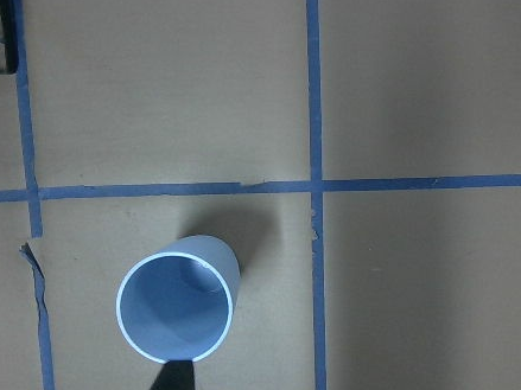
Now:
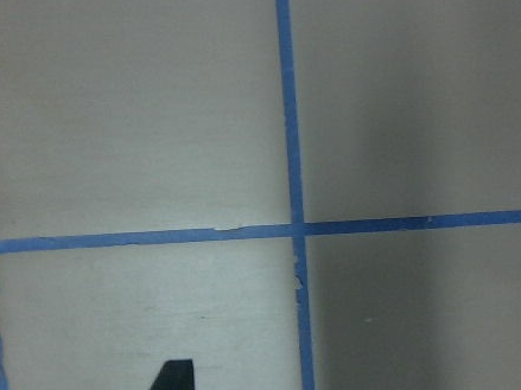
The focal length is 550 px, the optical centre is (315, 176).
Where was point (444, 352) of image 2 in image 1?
[445, 302]
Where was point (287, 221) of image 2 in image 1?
[307, 177]
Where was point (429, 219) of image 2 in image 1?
[436, 180]
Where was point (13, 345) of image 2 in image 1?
[56, 282]
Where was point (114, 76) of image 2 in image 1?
[154, 40]
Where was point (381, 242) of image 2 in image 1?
[391, 200]
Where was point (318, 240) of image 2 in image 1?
[334, 195]
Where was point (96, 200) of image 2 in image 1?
[134, 153]
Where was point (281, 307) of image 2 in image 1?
[299, 256]
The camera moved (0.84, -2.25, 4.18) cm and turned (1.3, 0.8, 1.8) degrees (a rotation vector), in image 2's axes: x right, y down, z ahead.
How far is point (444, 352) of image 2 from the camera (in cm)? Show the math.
Same point in image 1: (445, 302)
Lens distortion: small
Corrected for the turn = (445, 302) rotated by (-1.3, -0.8, -1.8) degrees = (442, 311)
Shift in y = 311 − 352 = -41 px
Pixels from centre = 311 − 176 = 135 px
Depth = (focal length × move down − pixels from centre × move ahead) / shift = (550 × (-2.25) − 135 × 4.18) / (-41) = (-1237.5 − 564.3) / (-41) = -1801.8 / (-41) = 43.9 cm
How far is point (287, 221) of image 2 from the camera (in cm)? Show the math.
Same point in image 1: (307, 177)
Lens distortion: small
Corrected for the turn = (307, 177) rotated by (-1.3, -0.8, -1.8) degrees = (300, 190)
Shift in y = 190 − 221 = -31 px
Pixels from centre = 190 − 176 = 14 px
Depth = (focal length × move down − pixels from centre × move ahead) / shift = (550 × (-2.25) − 14 × 4.18) / (-31) = (-1237.5 − 58.52) / (-31) = -1296.02 / (-31) = 41.8 cm
